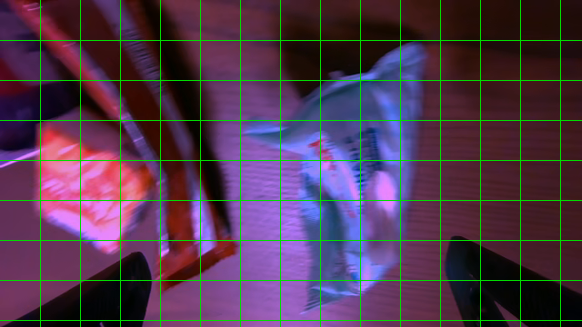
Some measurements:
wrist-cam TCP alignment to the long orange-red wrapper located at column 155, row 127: Left by 59 millimeters, then up by 31 millimeters.
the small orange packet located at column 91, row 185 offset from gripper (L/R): Left by 99 millimeters.
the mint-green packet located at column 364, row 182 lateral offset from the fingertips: Right by 30 millimeters.
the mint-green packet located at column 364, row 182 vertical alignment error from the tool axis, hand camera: Up by 16 millimeters.
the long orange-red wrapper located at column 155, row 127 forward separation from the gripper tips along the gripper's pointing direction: 53 millimeters.
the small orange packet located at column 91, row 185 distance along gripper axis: 56 millimeters.
